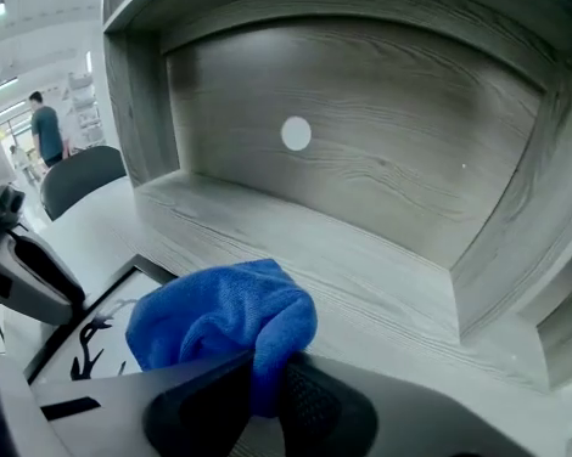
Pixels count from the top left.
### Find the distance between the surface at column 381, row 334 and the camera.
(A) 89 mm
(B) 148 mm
(B) 148 mm

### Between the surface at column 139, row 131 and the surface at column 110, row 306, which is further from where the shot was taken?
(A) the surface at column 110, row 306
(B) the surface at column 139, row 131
(B) the surface at column 139, row 131

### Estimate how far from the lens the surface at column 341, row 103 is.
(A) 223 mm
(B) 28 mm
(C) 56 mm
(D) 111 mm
(A) 223 mm

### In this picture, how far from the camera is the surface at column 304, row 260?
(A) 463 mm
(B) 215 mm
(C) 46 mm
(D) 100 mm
(B) 215 mm

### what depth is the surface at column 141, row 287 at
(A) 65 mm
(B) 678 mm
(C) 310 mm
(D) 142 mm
(D) 142 mm

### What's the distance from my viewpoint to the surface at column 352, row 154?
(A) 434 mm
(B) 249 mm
(B) 249 mm

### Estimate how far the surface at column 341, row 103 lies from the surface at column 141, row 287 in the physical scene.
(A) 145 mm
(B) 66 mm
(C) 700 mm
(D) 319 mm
(D) 319 mm

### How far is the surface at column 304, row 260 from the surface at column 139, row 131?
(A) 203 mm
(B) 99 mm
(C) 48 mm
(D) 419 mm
(D) 419 mm

